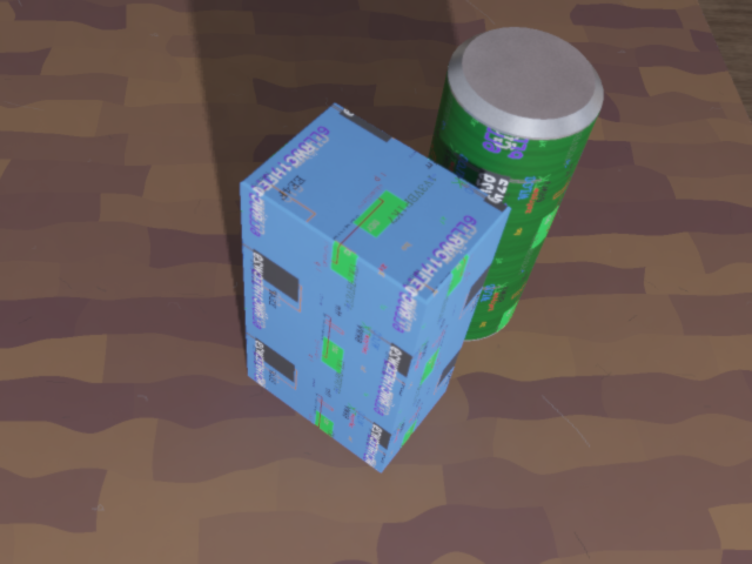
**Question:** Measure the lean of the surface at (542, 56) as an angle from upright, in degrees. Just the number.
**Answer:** 90

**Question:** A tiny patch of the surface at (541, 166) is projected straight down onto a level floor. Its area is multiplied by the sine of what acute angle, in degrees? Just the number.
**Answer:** 0

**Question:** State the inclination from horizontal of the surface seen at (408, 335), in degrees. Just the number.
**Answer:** 90

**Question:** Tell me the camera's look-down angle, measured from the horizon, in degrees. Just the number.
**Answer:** 55

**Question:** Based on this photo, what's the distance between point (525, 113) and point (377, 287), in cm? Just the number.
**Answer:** 7.6

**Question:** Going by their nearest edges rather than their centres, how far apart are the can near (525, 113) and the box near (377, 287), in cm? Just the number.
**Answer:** 1.8

